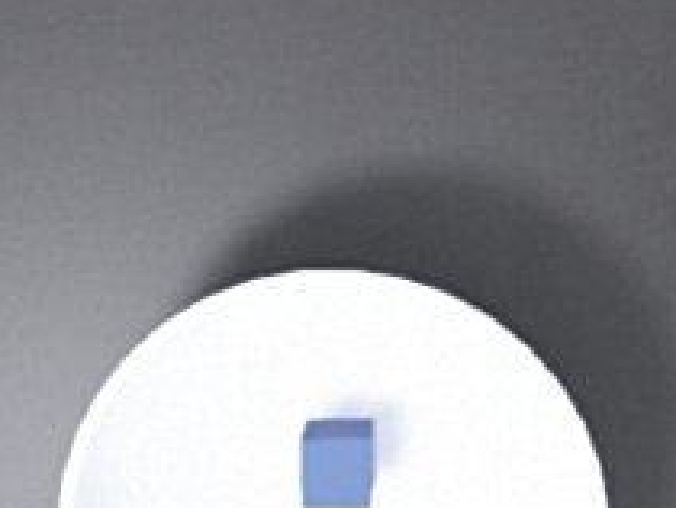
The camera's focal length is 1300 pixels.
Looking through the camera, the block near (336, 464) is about 44.5 centimetres away.
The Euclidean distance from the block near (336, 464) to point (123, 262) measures 10.5 centimetres.
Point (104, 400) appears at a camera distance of 42.1 centimetres.
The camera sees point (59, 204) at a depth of 46.7 centimetres.
